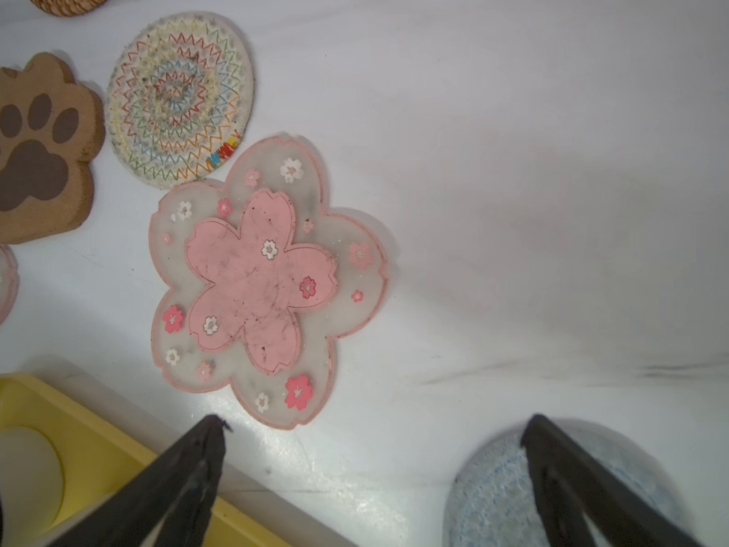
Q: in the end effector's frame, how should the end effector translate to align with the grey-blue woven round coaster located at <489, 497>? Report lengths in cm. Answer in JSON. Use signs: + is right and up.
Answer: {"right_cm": 6.1, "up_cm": -8.2}
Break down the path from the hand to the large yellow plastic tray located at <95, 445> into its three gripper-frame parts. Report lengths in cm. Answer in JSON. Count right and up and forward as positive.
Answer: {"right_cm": -17.2, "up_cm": -9.9, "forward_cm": 6.4}
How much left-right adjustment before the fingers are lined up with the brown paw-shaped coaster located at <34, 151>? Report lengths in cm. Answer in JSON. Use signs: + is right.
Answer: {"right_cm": -23.2}
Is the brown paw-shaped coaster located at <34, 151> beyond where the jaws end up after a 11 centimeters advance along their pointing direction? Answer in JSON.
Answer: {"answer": true}
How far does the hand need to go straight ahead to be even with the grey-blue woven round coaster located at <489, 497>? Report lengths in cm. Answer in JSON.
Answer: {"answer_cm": 2.5}
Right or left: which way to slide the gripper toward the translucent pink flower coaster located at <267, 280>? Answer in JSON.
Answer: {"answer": "left"}
